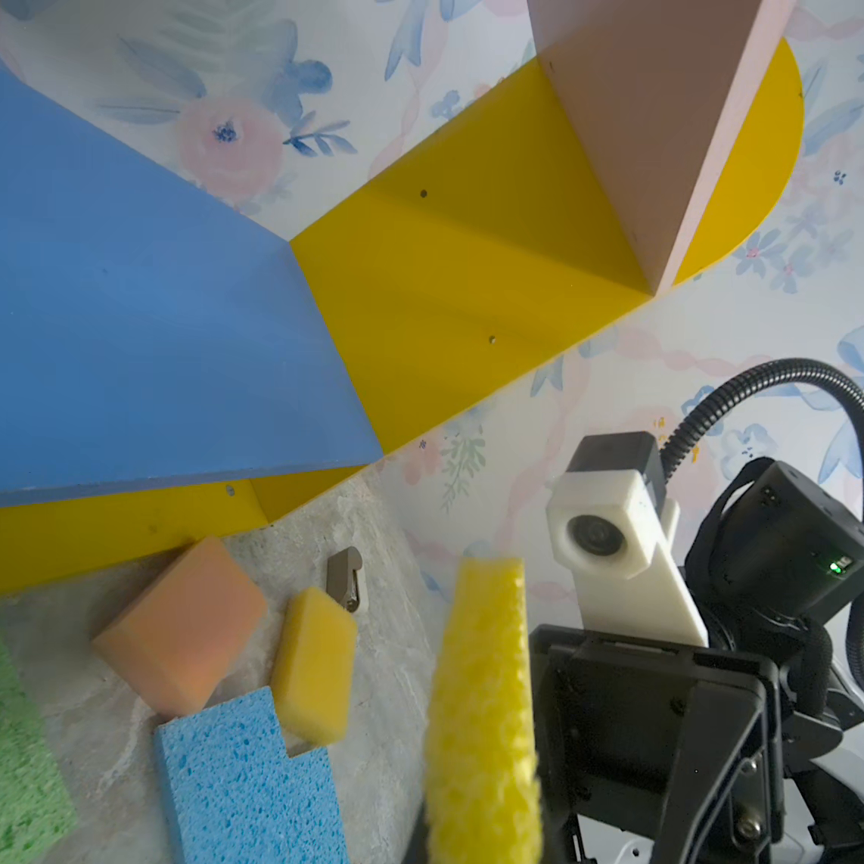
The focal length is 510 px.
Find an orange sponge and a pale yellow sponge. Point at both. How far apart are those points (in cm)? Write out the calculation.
Orange sponge: pixel (176, 638), depth ≈ 32.3 cm
Pale yellow sponge: pixel (484, 811), depth ≈ 7.0 cm
Gap in the image plane ≈ 20.1 cm
Depth gap = 32.3 − 7.0 = 25.3 cm
Straight-line distance = √(gap in the image plane² + depth gap²) = √(20.1² + 25.3²) = 32.3 cm
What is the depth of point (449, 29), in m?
0.612
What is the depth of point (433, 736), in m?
0.085
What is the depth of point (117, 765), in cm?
28.9
